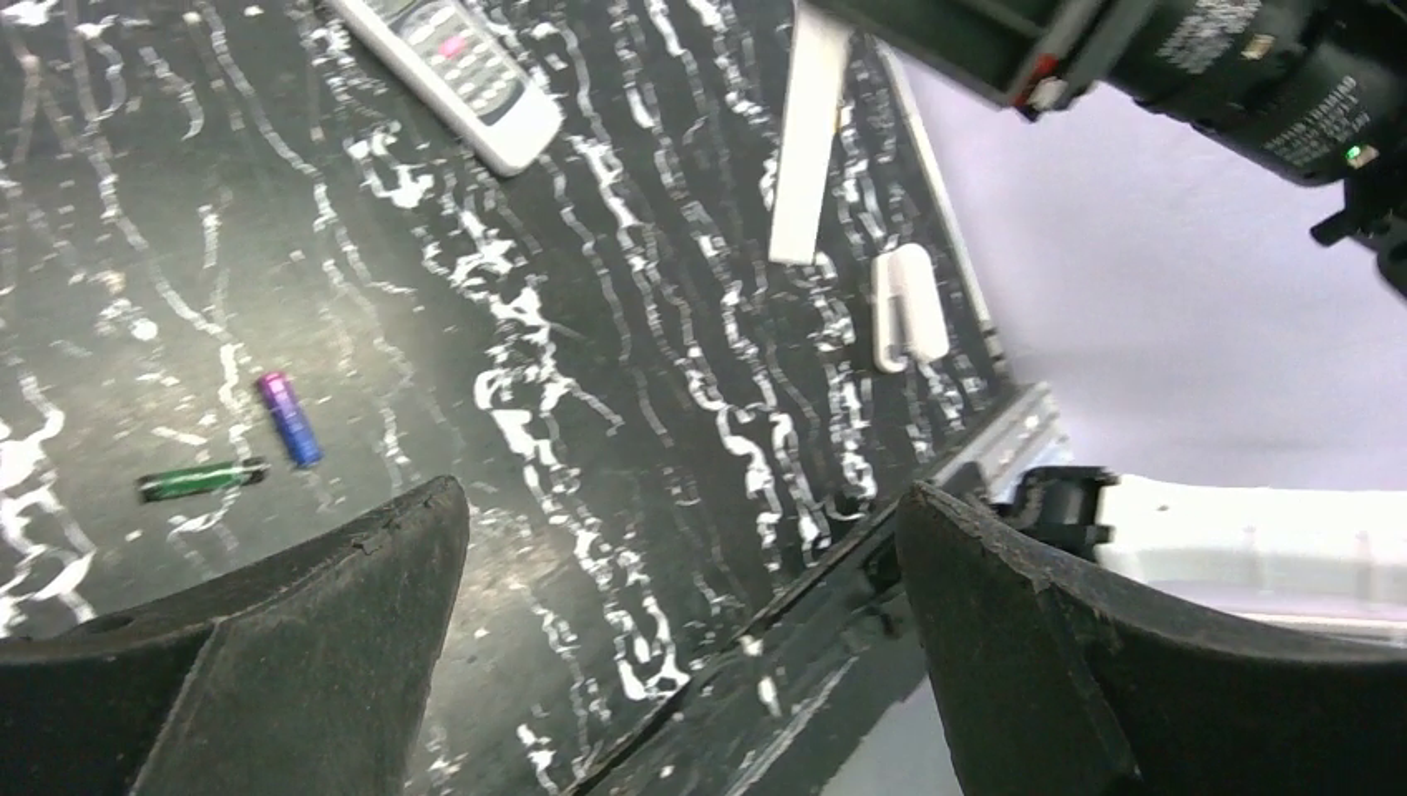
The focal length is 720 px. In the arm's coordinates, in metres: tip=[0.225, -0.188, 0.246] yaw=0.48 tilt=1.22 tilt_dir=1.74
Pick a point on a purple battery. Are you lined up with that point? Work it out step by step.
Purple battery: at (289, 417)
Going straight down, the gripper lands at: (351, 532)
Gap right in the picture ≈ -0.033 m
Gap up in the picture ≈ 0.047 m
Picture right, in the arm's axes = (cos(yaw), sin(yaw)) = (cos(0.48), sin(0.48)) = (0.887, 0.462)
Picture up, in the arm's axes = (-sin(yaw), cos(yaw)) = (-0.462, 0.887)
Move = gap right × picture right + gap up × picture up = -0.033 × (0.887, 0.462) + 0.047 × (-0.462, 0.887) = (-0.051, 0.026) m
Goal = tip + move = (0.225, -0.188) + (-0.051, 0.026) = (0.174, -0.162) m
Length of the move = √((-0.051)² + 0.026²) = 0.057 m
Lined up (within 0.02 m)? 0.057 ≥ 0.02, so no
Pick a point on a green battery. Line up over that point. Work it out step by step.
Green battery: at (201, 481)
Going straight down, the gripper lands at: (351, 532)
Gap right in the picture ≈ -0.061 m
Gap up in the picture ≈ 0.017 m
Picture right, in the arm's axes = (cos(yaw), sin(yaw)) = (cos(0.48), sin(0.48)) = (0.887, 0.462)
Picture up, in the arm's axes = (-sin(yaw), cos(yaw)) = (-0.462, 0.887)
Move = gap right × picture right + gap up × picture up = -0.061 × (0.887, 0.462) + 0.017 × (-0.462, 0.887) = (-0.062, -0.013) m
Goal = tip + move = (0.225, -0.188) + (-0.062, -0.013) = (0.163, -0.201) m
Length of the move = √((-0.062)² + (-0.013)²) = 0.063 m
Lined up before the move (within 0.02 m)? 0.063 ≥ 0.02, so no
